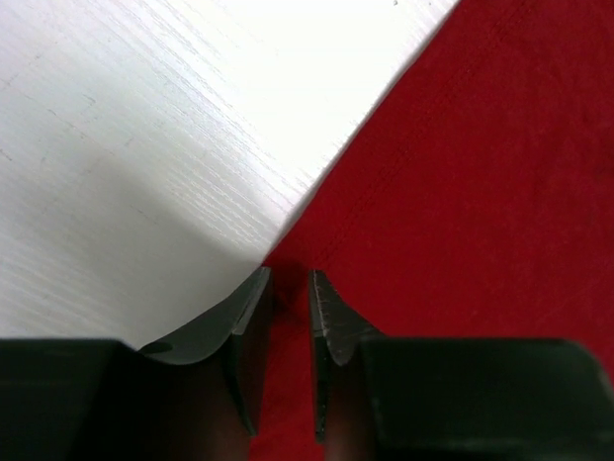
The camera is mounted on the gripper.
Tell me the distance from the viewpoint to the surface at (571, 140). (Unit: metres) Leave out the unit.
0.19
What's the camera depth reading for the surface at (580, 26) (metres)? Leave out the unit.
0.17
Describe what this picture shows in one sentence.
Two dark gripper fingers are positioned over the edge of a red cloth that lies on a white surface.
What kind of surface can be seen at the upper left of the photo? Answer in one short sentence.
It is a white surface with a faint streaked grain.
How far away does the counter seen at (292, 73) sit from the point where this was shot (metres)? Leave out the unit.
0.14
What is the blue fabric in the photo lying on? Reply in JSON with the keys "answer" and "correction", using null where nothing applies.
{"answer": "a white surface", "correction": "The fabric is red, not blue."}
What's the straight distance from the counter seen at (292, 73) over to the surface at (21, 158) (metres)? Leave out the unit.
0.10
